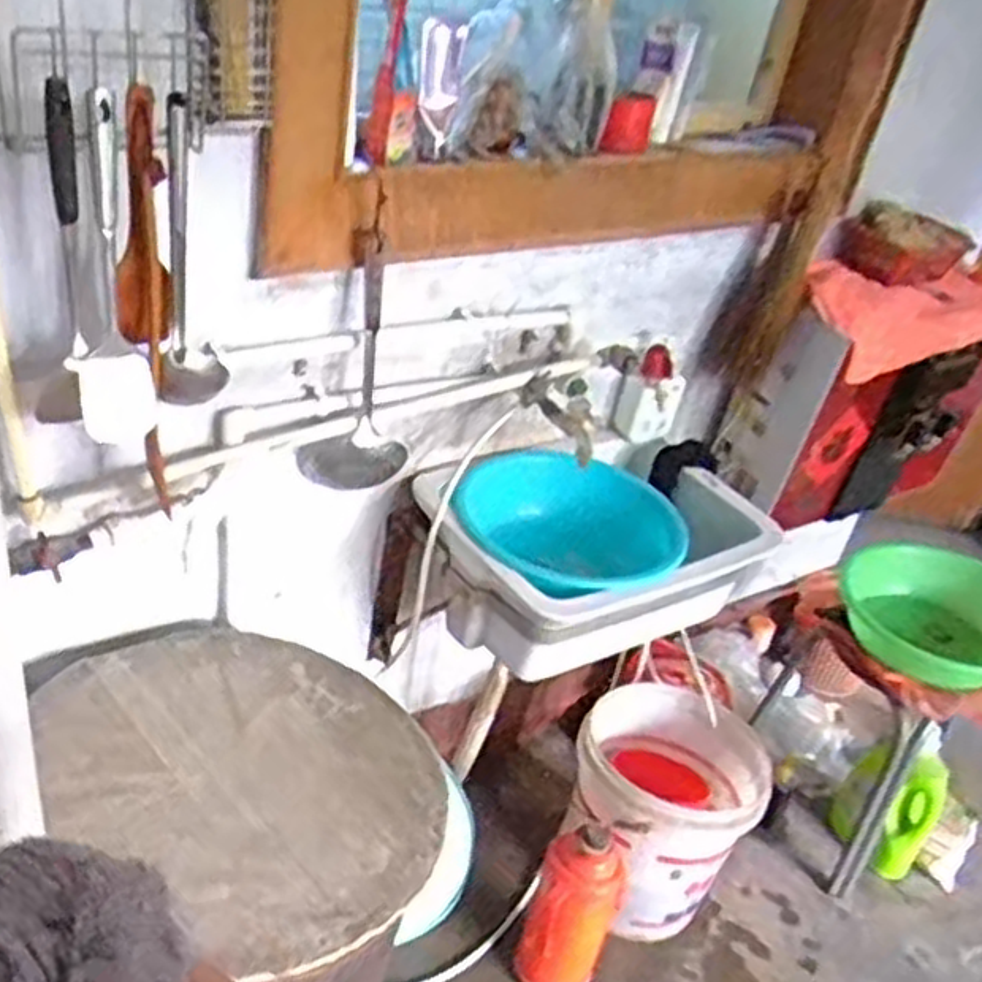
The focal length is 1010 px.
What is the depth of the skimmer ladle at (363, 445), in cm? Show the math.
Edges: (384, 184), (302, 475)
Real span ≈ 39.0 cm
Span in the image = √((384 - 302)² + (475 - 184)²) = 302 px
Distance = focal length · real span / span in the image = 1010 · 39.0 / 302 = 130.4 cm
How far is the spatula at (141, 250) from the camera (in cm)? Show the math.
Edges: (145, 84), (145, 347)
Real span ≈ 25.6 cm
Span in the image = 347 - 84 = 263 px
Distance = focal length · real span / span in the image = 1010 · 25.6 / 263 = 98.3 cm
